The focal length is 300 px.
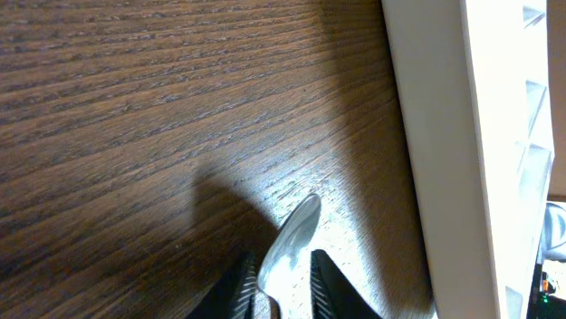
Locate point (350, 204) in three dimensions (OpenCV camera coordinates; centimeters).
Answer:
(3.5, 2.3, 14.9)

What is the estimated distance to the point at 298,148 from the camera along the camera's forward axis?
0.122m

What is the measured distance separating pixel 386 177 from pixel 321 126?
0.067 m

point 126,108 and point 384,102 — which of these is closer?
point 126,108

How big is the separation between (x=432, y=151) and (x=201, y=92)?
0.464ft

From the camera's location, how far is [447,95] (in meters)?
0.149

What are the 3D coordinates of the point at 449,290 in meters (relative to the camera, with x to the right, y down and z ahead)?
(0.117, 0.092, 0.203)

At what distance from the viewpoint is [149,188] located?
0.263ft

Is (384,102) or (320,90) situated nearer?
(320,90)

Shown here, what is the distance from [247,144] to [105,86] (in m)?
0.046

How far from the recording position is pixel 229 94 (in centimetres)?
9.8

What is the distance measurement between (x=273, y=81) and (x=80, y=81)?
63mm

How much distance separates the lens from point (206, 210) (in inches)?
3.62

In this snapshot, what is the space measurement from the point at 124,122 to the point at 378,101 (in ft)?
0.444

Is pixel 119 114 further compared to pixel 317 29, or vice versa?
pixel 317 29

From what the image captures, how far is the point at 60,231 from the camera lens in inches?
2.61

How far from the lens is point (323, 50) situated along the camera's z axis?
13.4 centimetres

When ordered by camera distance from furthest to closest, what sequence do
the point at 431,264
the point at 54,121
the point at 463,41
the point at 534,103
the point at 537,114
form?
1. the point at 534,103
2. the point at 537,114
3. the point at 431,264
4. the point at 463,41
5. the point at 54,121

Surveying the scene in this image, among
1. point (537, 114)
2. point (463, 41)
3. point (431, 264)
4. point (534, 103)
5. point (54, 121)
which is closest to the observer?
point (54, 121)

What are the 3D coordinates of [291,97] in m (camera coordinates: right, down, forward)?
(0.003, -0.025, 0.119)

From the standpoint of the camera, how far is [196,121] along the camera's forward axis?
0.090 meters

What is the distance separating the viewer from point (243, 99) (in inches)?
4.03

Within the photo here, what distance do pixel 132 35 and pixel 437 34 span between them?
135 mm
